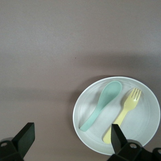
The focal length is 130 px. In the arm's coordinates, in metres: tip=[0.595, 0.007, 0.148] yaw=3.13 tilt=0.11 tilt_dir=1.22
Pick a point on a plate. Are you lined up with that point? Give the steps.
Plate: at (145, 122)
Where the gripper would land: (78, 98)
Offset right in the picture ~ 0.164 m
Offset up in the picture ~ -0.071 m
Picture right, in the arm's axes = (cos(yaw), sin(yaw)) = (cos(3.13), sin(3.13)) = (-1.000, 0.012)
Picture up, in the arm's axes = (-sin(yaw), cos(yaw)) = (-0.012, -1.000)
Move = offset right * picture right + offset up * picture up = 0.164 * (-1.000, 0.012) + (-0.071) * (-0.012, -1.000) = (-0.163, 0.073) m
Target = tip + move = (0.595, 0.007) + (-0.163, 0.073) = (0.432, 0.080) m
Length of the move = sqrt((-0.163)**2 + 0.073**2) = 0.179 m
Lined up (within 0.02 m)? 0.179 >= 0.02, so no
